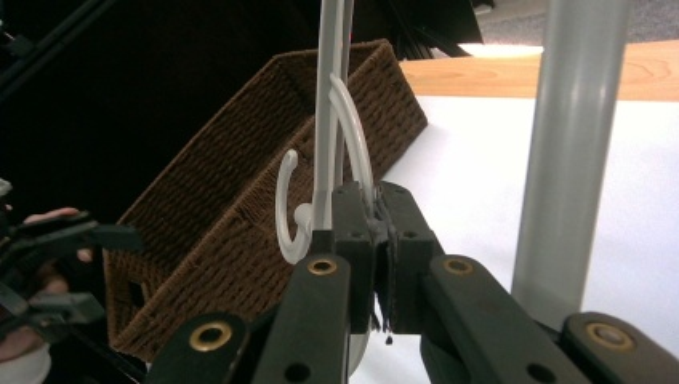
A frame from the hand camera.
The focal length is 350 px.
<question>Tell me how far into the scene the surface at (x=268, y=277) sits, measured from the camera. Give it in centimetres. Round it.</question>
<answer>approx. 35 cm</answer>
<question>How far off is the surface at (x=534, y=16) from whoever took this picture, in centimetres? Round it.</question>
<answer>approx. 153 cm</answer>
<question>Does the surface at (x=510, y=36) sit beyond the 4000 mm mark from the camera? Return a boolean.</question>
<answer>false</answer>
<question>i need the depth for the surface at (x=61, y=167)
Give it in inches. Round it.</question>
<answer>approx. 39 in</answer>
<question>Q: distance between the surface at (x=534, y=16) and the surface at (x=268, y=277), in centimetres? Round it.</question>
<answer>approx. 174 cm</answer>
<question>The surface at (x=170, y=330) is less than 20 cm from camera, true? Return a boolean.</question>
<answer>false</answer>
